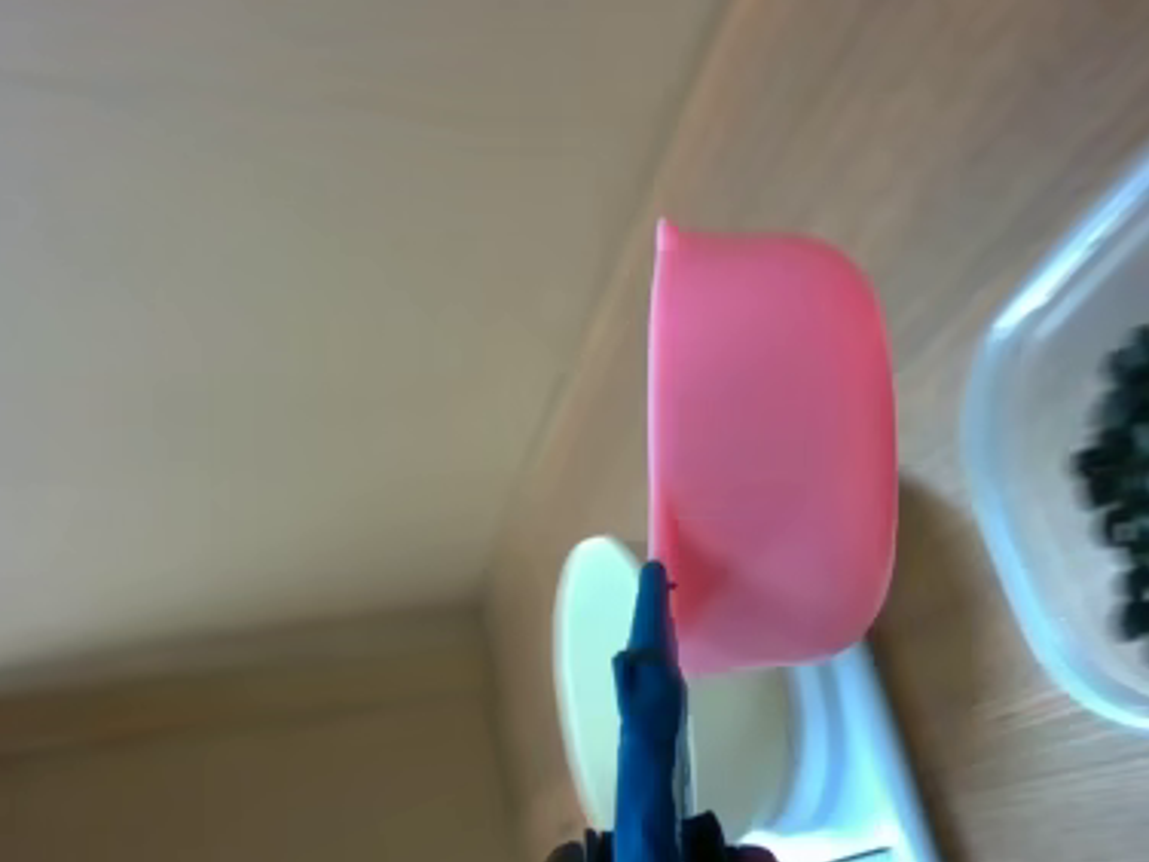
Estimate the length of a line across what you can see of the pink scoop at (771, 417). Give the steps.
Actual span ≈ 6.5 cm
Edge pixels: (771, 236), (771, 664)
Span in the image = 664 − 236 = 428 px
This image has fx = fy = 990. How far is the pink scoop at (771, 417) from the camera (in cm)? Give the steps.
Depth = focal length × actual span / span in the image = 990 × 6.5 / 428 = 15.0 cm
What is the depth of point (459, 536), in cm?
105.8
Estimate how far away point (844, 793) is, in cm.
44.4
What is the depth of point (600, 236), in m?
0.665
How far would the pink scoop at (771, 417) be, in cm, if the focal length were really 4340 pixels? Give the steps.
Depth = focal length × actual span / span in the image = 4340 × 6.5 / 428 = 65.9 cm
